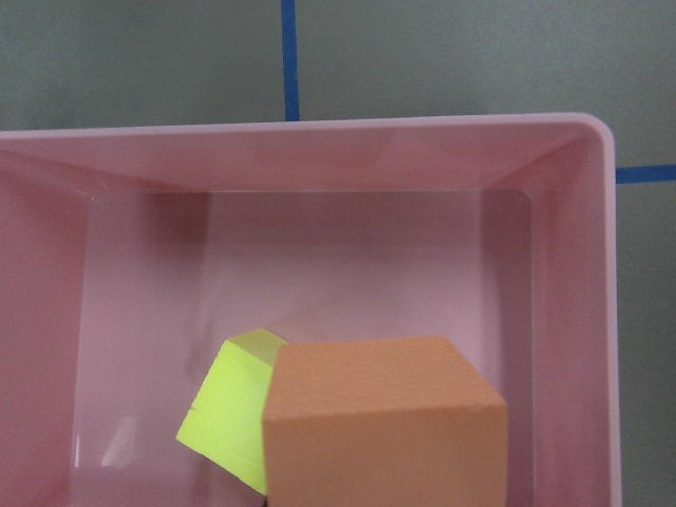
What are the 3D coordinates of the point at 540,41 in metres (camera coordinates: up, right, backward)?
(0.133, 0.128, -0.309)

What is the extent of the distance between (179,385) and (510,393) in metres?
0.212

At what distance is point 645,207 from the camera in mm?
291

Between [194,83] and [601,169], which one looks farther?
[194,83]

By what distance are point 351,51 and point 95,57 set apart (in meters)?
0.189

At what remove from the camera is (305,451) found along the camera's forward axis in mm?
105

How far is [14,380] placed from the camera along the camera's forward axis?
0.290 m

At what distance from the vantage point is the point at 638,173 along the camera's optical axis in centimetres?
29.4

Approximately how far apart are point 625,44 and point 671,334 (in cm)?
17.8

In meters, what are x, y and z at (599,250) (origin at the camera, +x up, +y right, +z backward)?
(0.000, 0.110, -0.206)

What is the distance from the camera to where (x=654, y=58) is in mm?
297

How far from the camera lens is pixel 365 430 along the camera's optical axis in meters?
0.105

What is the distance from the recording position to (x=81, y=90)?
0.356m

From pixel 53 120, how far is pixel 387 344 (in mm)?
334

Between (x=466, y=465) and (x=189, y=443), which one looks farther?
(x=189, y=443)

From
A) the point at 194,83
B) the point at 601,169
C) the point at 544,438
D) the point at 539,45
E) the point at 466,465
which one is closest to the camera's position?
the point at 466,465

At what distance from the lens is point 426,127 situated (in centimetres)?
21.6

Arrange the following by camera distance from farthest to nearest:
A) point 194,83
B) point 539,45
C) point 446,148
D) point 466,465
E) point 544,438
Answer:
point 194,83, point 539,45, point 544,438, point 446,148, point 466,465

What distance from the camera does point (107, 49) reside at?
1.166 feet

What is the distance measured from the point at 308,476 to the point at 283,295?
21.7 centimetres

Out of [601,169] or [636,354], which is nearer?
[601,169]

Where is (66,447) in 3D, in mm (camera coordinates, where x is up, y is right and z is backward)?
(-133, -184, -329)

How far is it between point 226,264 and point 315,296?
64 millimetres
